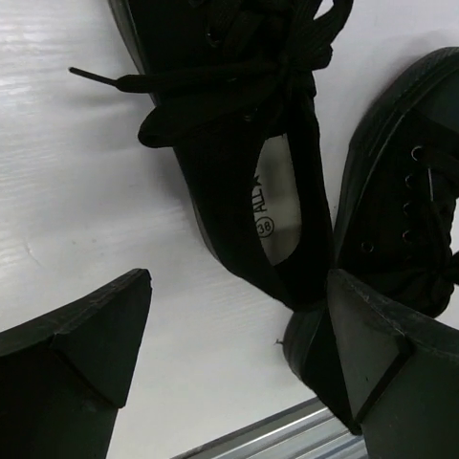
### How far is the shoe at pixel (263,43) from the end of the gripper fingers?
10.0 centimeters

